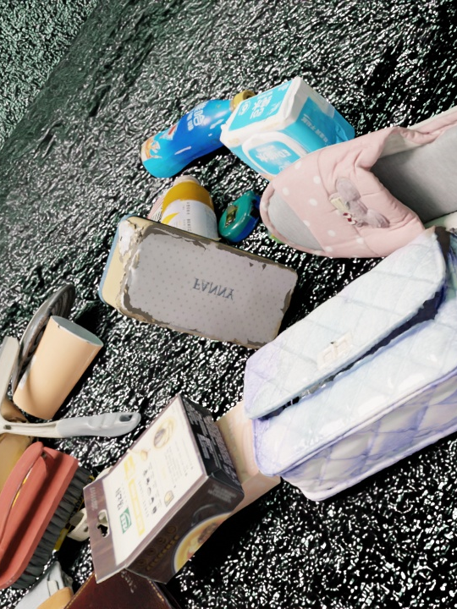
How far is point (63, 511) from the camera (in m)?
0.873
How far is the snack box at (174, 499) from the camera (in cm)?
63.3
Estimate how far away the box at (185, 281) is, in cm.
69.9
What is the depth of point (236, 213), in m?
0.879
